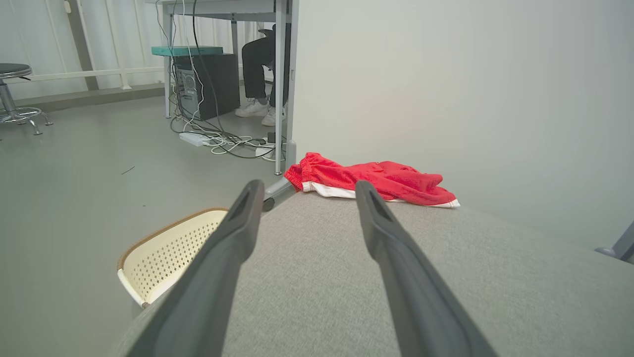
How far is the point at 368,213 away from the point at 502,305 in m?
0.278

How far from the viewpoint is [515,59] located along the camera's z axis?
0.530 meters

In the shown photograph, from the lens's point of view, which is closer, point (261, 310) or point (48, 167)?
point (261, 310)

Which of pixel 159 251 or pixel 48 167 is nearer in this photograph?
pixel 159 251

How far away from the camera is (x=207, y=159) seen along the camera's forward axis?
136.1 cm

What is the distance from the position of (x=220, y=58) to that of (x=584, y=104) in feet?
6.477

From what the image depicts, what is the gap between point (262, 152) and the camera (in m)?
1.455

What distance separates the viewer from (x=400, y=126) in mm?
728

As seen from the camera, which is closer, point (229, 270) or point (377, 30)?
point (229, 270)

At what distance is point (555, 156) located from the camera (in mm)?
547

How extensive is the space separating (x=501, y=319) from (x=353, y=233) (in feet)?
0.608

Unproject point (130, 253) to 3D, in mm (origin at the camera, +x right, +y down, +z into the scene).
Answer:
(-436, 188, 558)

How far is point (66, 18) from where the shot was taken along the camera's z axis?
185.9cm

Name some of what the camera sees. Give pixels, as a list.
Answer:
- garment (377,182)

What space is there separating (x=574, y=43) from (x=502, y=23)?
0.145 metres

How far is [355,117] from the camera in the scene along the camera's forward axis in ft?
2.630

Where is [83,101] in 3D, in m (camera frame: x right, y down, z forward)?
(-2.078, -0.645, 2.086)

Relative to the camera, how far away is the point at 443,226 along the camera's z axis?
1.231ft
